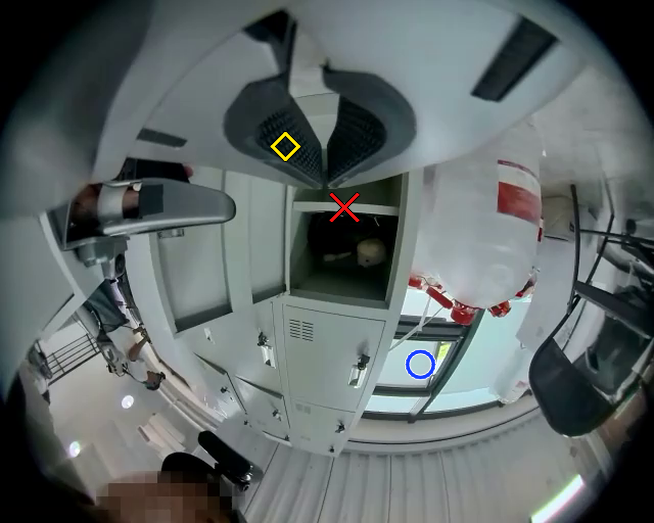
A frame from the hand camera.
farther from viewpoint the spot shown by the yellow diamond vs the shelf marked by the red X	shelf marked by the red X
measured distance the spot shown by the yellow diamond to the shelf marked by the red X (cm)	31
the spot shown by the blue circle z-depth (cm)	122
